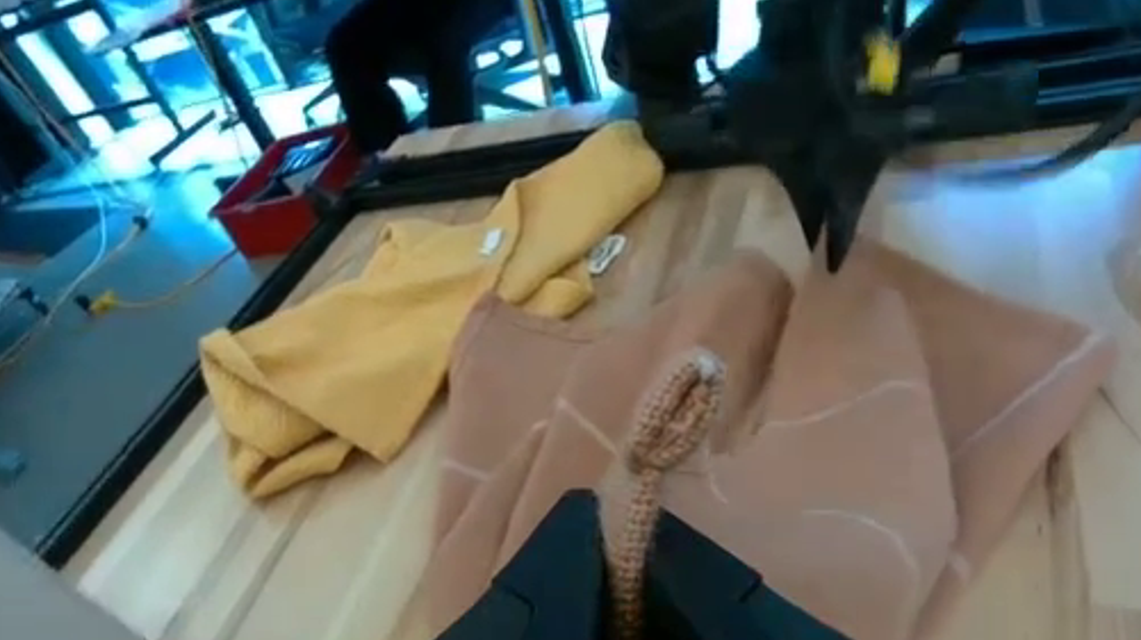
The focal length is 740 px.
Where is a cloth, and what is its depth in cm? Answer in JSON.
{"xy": [324, 376], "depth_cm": 52.0}
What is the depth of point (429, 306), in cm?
57.3
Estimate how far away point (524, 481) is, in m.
0.432
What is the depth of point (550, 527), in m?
0.092
